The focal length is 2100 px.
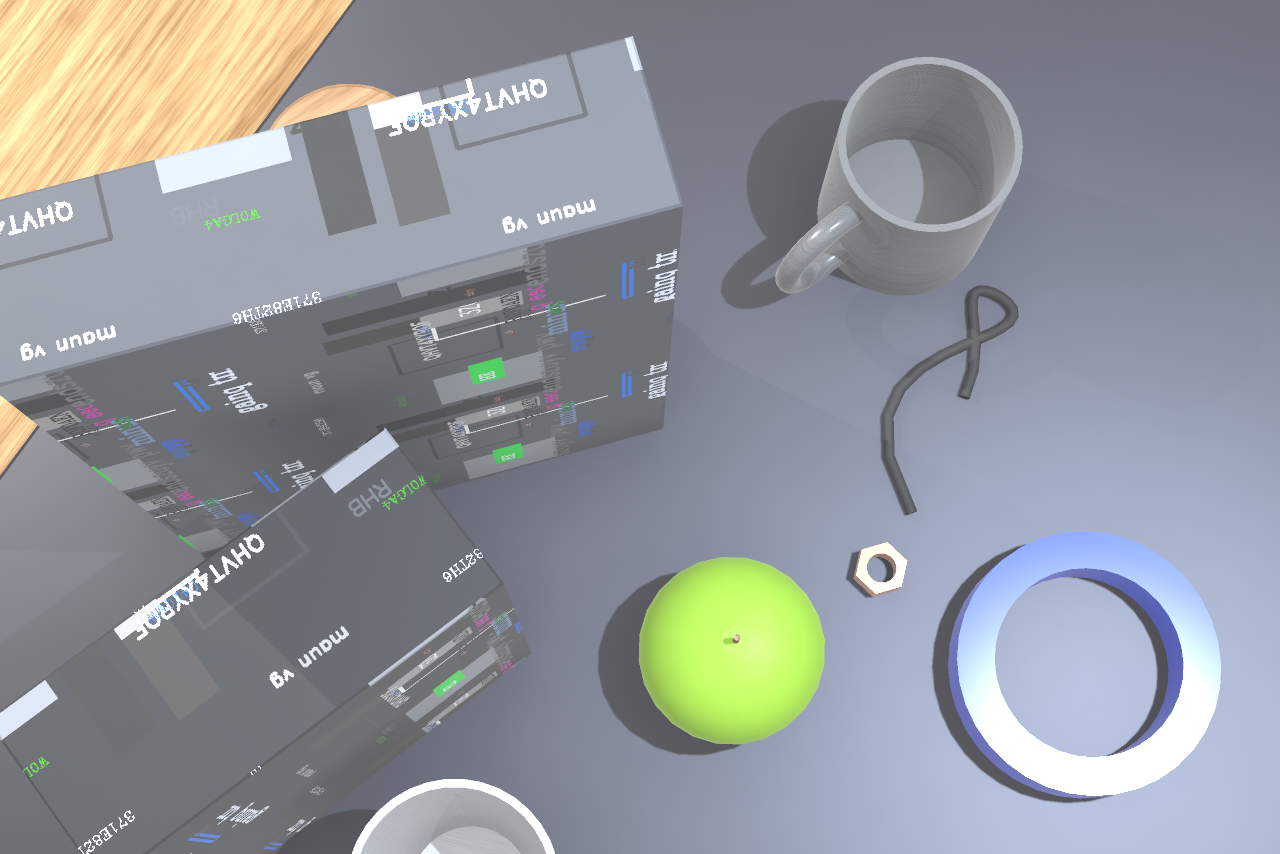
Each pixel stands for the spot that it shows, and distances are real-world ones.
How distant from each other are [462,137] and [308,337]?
2.99 inches

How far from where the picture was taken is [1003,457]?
88.7cm

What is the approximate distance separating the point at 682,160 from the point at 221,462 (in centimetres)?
27.5

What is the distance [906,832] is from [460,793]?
0.634 ft

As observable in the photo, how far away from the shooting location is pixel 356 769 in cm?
80.8

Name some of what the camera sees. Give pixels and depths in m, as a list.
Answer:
- mug (917, 172): 0.909 m

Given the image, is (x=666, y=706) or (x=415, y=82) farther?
(x=415, y=82)

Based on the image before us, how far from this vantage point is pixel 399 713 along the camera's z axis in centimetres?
75.7

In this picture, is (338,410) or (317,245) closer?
(317,245)

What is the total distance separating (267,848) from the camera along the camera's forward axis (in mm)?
830

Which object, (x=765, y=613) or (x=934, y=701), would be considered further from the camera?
(x=934, y=701)

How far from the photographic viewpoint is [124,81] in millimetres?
1810

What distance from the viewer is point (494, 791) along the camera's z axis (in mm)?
763

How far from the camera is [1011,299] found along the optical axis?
2.944 ft

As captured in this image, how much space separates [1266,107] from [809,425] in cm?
24.8

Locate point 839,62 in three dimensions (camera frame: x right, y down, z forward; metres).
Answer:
(0.088, -0.160, 0.924)

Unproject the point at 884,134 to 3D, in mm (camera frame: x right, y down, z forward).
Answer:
(105, -126, 904)

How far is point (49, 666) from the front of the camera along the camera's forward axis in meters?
0.86
